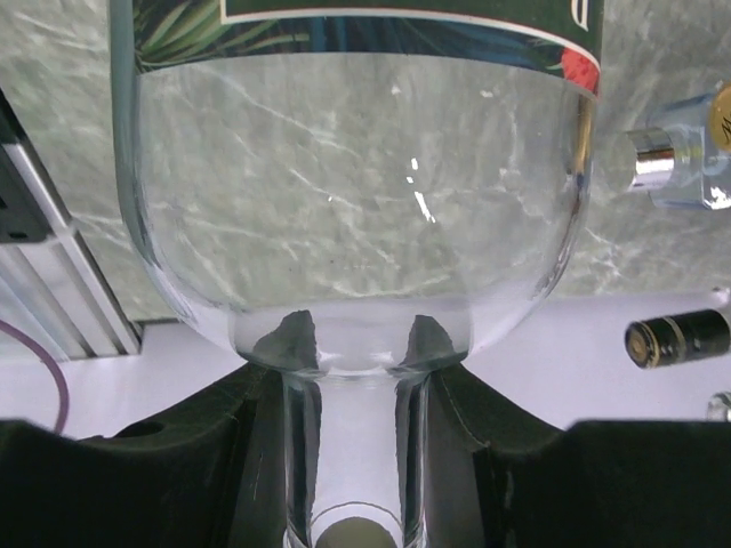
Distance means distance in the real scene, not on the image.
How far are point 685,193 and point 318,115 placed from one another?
0.27 metres

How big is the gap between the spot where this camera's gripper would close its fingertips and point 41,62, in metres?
0.23

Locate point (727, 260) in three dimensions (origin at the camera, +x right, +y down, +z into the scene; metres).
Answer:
(0.390, -0.014, 0.519)

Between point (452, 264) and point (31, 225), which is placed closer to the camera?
point (452, 264)

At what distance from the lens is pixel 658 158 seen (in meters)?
0.26

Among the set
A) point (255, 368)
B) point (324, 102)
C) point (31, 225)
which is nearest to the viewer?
point (324, 102)

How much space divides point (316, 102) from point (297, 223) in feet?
0.06

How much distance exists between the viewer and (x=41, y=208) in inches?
13.19

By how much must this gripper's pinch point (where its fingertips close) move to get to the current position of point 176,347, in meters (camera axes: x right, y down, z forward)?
(-0.194, 0.058, 0.369)

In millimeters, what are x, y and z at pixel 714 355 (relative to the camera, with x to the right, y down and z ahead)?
(205, 48, 282)

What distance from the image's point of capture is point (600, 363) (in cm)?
55.7

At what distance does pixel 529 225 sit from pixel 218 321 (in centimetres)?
5.6

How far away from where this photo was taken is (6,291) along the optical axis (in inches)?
15.96

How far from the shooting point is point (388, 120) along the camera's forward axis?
7.0cm

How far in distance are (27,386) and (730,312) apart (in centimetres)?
58.4

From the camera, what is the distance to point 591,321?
585 millimetres

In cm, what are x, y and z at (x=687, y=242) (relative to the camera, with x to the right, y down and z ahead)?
(31.9, -3.1, 47.9)

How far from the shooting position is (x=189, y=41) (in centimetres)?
6.8

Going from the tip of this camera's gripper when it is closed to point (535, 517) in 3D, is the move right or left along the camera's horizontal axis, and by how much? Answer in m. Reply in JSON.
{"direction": "right", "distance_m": 0.016}

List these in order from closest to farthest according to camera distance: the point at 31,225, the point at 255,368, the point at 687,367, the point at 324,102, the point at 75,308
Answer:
the point at 324,102, the point at 255,368, the point at 31,225, the point at 75,308, the point at 687,367

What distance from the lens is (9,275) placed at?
0.39 m

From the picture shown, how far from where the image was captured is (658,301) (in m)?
0.60

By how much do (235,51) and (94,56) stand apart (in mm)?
240

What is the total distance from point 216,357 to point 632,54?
44.2 centimetres

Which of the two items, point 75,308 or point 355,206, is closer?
point 355,206

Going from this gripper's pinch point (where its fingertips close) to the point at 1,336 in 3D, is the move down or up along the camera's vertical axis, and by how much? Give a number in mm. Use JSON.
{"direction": "down", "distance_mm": 38}

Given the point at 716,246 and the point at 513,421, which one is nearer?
the point at 513,421
